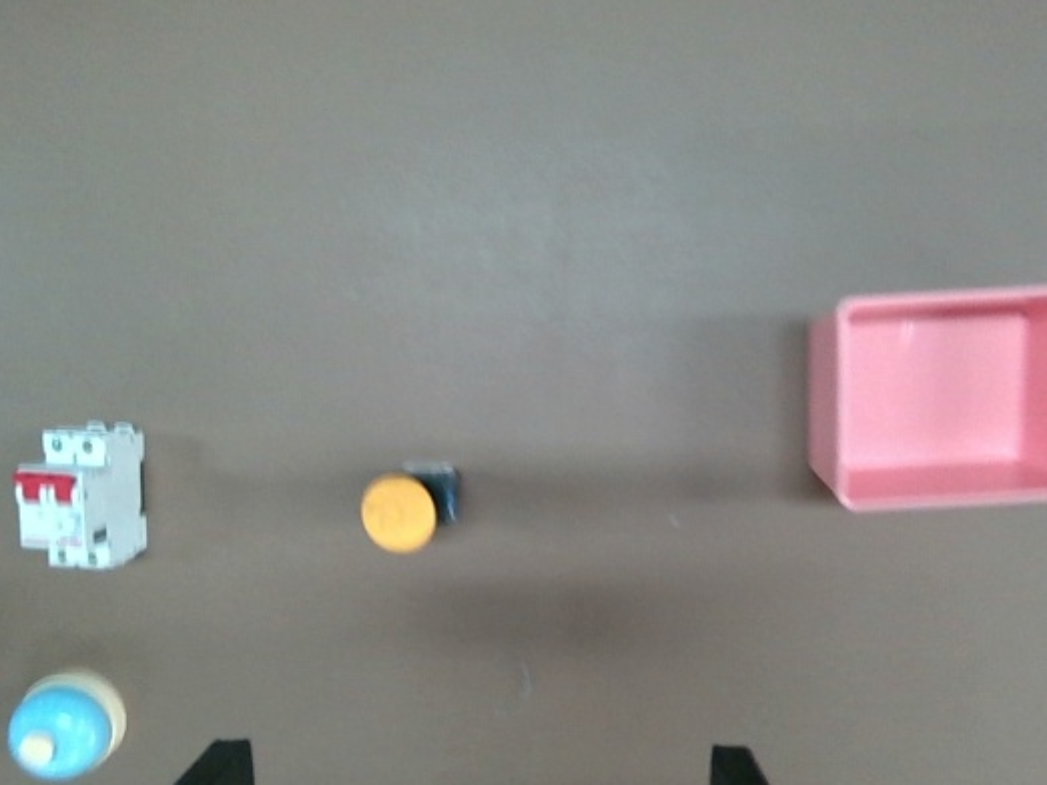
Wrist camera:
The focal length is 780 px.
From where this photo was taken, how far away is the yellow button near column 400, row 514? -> approx. 40.1 cm
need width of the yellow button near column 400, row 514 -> approx. 3.9 cm
